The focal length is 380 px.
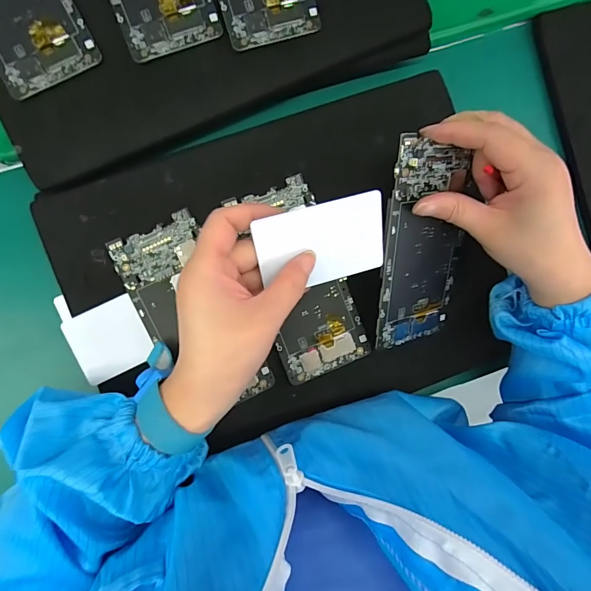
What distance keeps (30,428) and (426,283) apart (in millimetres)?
284

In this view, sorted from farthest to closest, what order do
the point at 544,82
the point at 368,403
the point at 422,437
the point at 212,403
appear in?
1. the point at 544,82
2. the point at 368,403
3. the point at 422,437
4. the point at 212,403

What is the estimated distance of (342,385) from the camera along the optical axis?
0.321m

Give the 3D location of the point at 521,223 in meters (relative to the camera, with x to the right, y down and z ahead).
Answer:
(0.141, -0.045, 0.240)

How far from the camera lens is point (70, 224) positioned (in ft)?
0.975

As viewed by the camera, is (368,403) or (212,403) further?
(368,403)

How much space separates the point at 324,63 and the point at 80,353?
302 mm

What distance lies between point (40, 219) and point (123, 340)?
114 millimetres

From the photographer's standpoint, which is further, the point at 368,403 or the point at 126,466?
the point at 368,403

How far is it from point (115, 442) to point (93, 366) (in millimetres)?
94

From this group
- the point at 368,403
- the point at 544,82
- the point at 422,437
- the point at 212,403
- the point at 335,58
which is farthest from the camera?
the point at 544,82

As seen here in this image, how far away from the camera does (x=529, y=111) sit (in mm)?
360

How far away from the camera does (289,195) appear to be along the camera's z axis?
0.310m

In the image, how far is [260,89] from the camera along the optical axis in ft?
1.016

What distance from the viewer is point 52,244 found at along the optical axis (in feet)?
0.982

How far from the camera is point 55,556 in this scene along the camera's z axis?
0.214 meters

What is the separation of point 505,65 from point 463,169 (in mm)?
173

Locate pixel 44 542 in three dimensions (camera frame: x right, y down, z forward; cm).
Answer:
(-13.9, 13.7, 21.2)

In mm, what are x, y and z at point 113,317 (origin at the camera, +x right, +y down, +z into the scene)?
(-141, 17, 299)

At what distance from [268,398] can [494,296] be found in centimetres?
19.9

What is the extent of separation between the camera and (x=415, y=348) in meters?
0.327

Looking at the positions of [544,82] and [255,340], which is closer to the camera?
[255,340]

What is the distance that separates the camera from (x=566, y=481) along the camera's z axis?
0.235m
